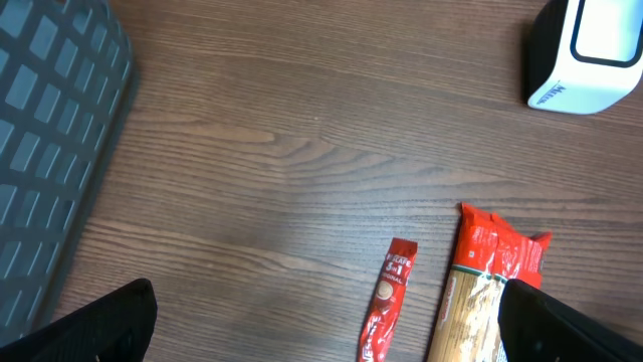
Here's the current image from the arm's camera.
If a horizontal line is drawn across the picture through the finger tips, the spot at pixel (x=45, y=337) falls below it.
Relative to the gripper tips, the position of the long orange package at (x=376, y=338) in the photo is lower.
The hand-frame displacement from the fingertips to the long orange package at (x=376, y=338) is 5 cm right, 19 cm down and 14 cm forward.
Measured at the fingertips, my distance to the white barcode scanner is 38 cm.
